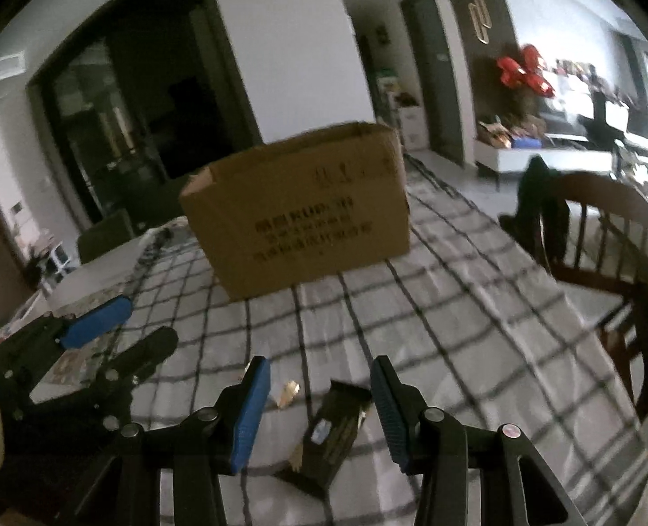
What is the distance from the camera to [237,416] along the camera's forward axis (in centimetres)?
7.3

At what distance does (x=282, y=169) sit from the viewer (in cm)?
24.5

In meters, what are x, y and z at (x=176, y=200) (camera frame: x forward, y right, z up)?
(0.769, -0.467, 0.210)

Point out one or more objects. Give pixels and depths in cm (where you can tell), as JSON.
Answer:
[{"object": "cardboard box", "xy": [303, 214], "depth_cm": 27.4}, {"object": "wooden chair", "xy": [605, 258]}, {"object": "checked tablecloth", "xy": [472, 329], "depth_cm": 21.4}, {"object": "little gold wrapper", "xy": [287, 394], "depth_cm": 20.5}]

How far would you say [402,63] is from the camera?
287.9 centimetres

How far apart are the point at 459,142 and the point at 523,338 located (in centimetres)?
292.4

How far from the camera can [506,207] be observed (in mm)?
1699

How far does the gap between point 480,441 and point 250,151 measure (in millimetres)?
396

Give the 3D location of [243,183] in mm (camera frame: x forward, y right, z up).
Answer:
(246, -76, 77)

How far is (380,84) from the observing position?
3283 mm

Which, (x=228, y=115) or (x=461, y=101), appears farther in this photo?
(x=461, y=101)

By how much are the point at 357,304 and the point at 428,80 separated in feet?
11.157

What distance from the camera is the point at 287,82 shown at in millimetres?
1161

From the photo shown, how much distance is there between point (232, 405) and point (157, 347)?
0.229 ft

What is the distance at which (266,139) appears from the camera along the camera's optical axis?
1.323 m

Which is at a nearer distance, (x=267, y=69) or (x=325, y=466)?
(x=325, y=466)

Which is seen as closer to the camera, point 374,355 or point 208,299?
point 374,355

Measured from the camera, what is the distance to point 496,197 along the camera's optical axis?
183.7cm
